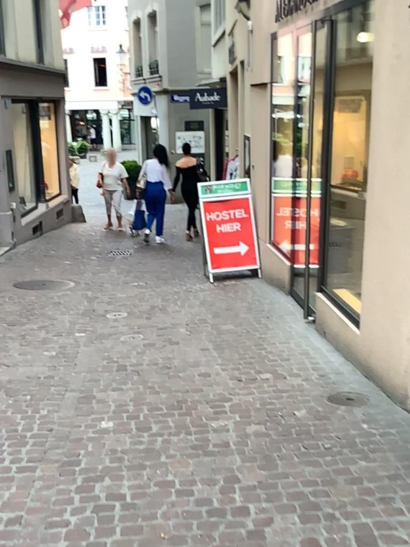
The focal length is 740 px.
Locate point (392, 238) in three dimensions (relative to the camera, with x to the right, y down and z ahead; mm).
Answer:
(1128, -209, 4514)

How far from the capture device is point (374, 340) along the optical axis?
4.79 metres

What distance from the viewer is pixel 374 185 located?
4645mm

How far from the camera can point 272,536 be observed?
115 inches

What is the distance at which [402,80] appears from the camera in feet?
14.2

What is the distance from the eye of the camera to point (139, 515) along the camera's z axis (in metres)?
3.14

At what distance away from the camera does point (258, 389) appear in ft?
15.7

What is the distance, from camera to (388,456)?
3664 millimetres

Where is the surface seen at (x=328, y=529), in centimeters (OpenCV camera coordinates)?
(50, 104, 295)

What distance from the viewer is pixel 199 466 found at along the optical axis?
365 centimetres

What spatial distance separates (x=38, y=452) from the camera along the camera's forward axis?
3.87 meters
